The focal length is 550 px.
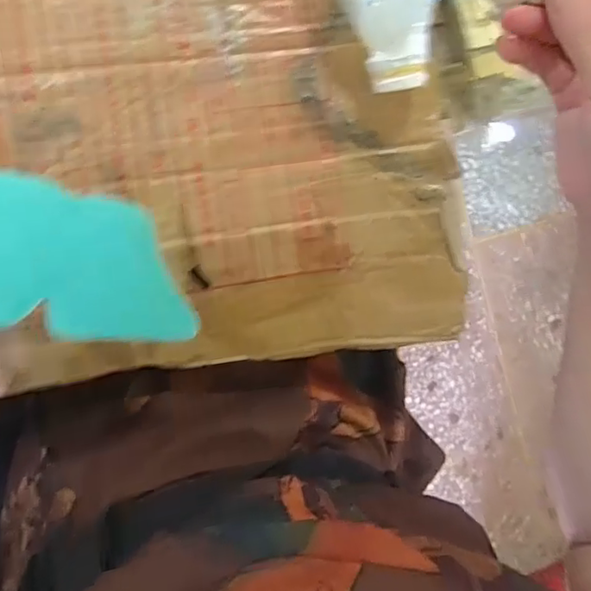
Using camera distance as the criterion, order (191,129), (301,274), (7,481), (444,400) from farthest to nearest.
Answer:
(444,400) → (7,481) → (301,274) → (191,129)

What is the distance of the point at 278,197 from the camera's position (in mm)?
338

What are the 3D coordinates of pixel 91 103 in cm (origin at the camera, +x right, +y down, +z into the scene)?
(-11.9, -11.3, 30.1)

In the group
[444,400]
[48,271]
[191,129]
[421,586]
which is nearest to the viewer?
[421,586]

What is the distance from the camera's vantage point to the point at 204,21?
0.30 m

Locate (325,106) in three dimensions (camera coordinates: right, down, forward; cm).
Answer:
(1.8, -11.9, 32.7)

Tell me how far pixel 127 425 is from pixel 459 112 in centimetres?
30.1

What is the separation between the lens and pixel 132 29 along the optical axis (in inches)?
11.64

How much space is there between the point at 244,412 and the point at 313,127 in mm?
195

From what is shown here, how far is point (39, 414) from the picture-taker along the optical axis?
41.4 cm

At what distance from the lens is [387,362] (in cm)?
46.6

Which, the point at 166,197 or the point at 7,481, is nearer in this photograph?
the point at 166,197

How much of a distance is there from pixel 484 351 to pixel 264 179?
1.02m

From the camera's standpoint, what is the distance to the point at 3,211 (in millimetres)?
242

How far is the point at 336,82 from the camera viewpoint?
327 millimetres

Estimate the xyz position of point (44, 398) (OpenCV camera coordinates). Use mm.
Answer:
(-185, 71, 420)

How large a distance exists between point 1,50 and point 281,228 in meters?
0.19

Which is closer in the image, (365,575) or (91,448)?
(365,575)

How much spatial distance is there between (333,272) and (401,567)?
17.2 cm

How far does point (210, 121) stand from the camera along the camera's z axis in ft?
1.05

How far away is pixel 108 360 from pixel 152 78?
17.6 centimetres

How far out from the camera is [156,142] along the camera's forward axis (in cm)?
31.5

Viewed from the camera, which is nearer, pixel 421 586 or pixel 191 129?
pixel 421 586
